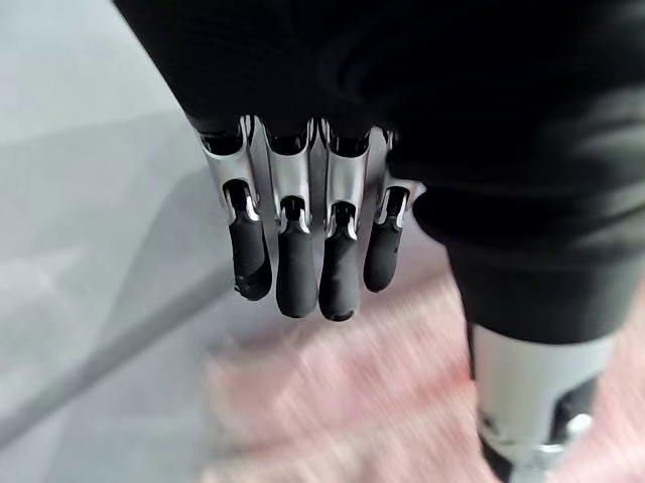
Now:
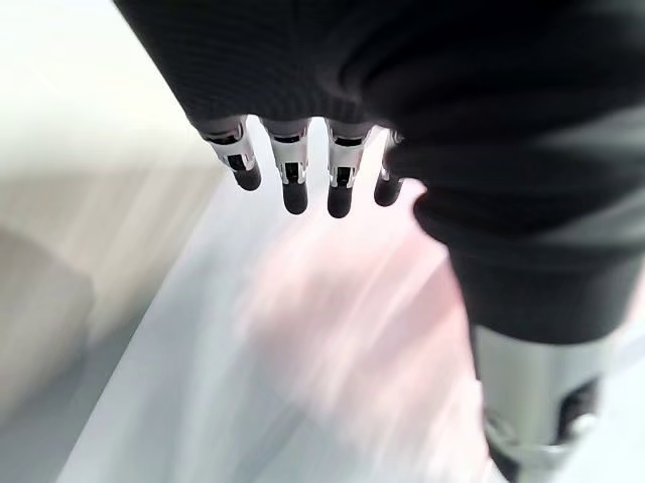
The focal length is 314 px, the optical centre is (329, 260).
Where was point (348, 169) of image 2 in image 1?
moved
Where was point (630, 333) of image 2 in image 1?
hidden
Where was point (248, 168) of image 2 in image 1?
moved
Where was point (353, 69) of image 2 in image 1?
on the gripper
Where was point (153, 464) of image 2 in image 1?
out of view
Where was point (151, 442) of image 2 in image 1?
out of view
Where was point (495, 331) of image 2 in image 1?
on the gripper
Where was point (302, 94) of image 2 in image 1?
on the gripper
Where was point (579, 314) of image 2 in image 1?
on the gripper
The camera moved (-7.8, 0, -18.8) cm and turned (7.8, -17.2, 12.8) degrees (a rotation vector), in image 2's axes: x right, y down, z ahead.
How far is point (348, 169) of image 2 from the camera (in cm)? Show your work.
In image 1: it moved, so can't triangulate
Depth by eye ~ 15.3 cm
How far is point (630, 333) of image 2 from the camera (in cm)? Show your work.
In image 1: hidden, so can't triangulate
Depth by eye ~ 34.6 cm
